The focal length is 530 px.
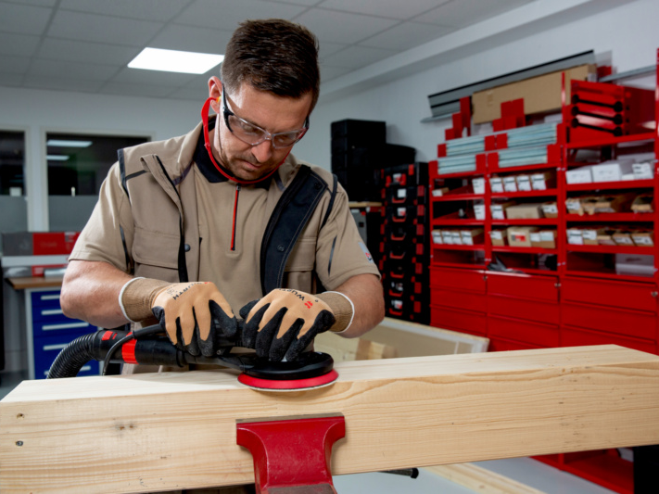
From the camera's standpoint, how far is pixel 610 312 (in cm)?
289

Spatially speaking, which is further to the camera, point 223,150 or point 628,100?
point 628,100

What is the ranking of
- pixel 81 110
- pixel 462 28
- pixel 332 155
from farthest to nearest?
1. pixel 81 110
2. pixel 332 155
3. pixel 462 28

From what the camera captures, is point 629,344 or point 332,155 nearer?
point 629,344

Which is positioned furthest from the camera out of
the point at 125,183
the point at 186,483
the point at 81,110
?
the point at 81,110

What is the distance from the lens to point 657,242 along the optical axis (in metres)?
2.66

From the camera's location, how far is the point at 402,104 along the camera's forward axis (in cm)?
513

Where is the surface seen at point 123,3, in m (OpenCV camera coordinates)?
(-1.35, -1.59, 3.44)

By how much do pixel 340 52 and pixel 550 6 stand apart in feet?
5.91

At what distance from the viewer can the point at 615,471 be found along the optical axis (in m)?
3.04

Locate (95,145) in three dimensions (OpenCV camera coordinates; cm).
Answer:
(-280, -121, 628)

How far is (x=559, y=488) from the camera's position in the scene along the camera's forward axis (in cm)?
293

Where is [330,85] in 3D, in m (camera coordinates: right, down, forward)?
(0.01, -1.76, 5.79)

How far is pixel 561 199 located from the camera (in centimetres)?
312

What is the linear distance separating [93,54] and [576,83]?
3834mm

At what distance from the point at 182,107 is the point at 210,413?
6364 millimetres

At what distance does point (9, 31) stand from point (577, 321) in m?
4.42

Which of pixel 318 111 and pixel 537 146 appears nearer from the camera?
pixel 537 146

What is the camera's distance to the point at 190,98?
649 centimetres

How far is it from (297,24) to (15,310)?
548cm

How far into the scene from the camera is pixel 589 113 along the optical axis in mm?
3079

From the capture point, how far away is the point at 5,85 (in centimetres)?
556

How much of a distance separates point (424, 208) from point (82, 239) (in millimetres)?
3308
